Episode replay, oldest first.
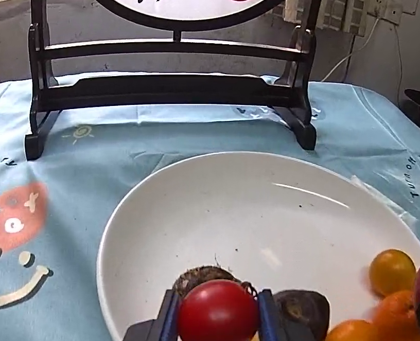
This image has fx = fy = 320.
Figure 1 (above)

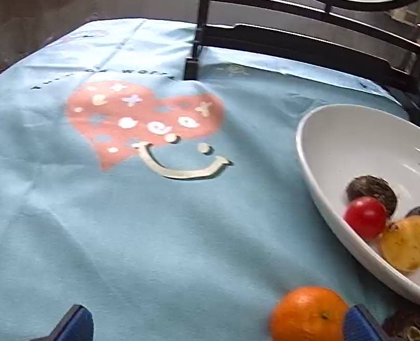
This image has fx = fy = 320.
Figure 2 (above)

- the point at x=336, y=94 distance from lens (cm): 41.0
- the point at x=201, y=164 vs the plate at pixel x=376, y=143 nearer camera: point at x=201, y=164
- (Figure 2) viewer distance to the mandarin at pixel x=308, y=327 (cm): 13.1
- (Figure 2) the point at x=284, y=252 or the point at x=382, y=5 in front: point at x=284, y=252
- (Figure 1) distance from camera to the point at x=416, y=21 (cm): 99.8
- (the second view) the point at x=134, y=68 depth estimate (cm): 39.0
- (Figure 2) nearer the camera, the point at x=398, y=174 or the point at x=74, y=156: point at x=74, y=156
